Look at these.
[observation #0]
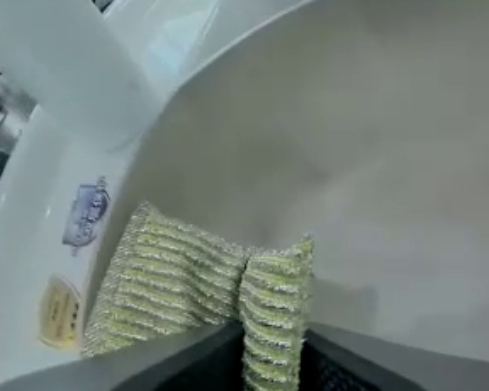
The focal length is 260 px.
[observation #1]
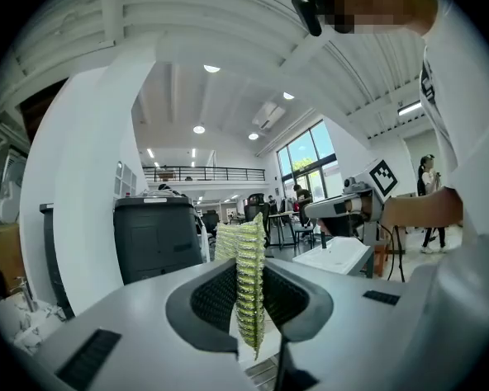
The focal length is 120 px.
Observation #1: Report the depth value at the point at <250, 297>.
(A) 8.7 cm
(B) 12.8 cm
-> A
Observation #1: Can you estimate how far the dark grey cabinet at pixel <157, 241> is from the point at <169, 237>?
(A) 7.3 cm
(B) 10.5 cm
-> A
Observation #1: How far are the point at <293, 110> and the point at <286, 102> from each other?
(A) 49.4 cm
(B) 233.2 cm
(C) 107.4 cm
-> A
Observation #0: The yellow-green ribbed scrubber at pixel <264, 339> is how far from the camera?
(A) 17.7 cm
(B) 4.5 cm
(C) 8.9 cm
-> C
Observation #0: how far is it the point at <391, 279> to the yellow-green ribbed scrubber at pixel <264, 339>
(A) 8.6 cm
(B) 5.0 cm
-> A
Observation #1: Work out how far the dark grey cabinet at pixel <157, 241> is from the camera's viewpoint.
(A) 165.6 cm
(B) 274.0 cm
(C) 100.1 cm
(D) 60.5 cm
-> D
